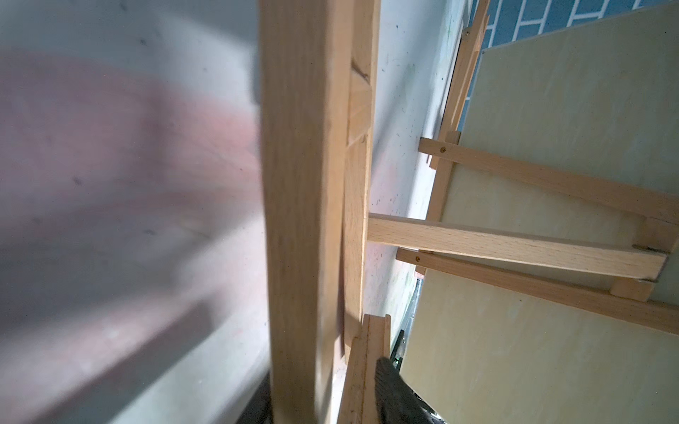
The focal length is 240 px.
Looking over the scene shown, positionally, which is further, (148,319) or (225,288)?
(225,288)

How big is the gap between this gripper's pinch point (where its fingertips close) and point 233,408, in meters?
0.062

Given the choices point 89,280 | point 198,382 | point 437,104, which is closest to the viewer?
point 89,280

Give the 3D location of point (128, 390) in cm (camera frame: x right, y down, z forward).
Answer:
(-6.1, 4.6, 7.1)

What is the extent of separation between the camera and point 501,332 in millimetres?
274

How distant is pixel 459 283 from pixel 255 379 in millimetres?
276

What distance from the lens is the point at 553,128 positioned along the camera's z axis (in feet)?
0.737

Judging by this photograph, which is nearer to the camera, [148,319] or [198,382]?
[148,319]

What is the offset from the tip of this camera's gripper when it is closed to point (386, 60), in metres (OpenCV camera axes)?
(0.039, -0.163, 0.075)

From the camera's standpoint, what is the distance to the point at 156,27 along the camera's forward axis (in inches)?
2.18

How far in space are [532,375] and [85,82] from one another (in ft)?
1.245

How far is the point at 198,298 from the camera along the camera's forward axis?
85 mm

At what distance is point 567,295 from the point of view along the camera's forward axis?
221mm

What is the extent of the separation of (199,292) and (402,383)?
0.075 meters

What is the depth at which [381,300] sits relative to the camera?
355 mm

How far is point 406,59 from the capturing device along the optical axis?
0.207m

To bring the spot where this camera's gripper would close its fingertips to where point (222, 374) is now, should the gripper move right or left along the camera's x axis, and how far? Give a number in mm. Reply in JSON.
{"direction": "left", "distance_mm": 48}

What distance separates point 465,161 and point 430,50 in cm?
12.1

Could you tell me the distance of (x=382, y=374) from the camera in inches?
3.23

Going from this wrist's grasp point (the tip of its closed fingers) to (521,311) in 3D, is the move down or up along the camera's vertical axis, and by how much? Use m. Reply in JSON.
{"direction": "down", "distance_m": 0.035}

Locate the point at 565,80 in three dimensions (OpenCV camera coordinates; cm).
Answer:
(21.3, -12.6, 21.7)

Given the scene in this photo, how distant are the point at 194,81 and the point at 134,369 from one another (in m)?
0.080

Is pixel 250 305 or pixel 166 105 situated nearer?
pixel 166 105

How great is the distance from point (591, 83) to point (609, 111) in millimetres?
28

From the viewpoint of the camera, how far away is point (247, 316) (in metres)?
0.109

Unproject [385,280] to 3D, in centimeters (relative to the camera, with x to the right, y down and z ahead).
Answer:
(7.7, 7.1, 34.2)

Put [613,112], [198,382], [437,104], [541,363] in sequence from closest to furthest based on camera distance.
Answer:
[198,382]
[613,112]
[541,363]
[437,104]
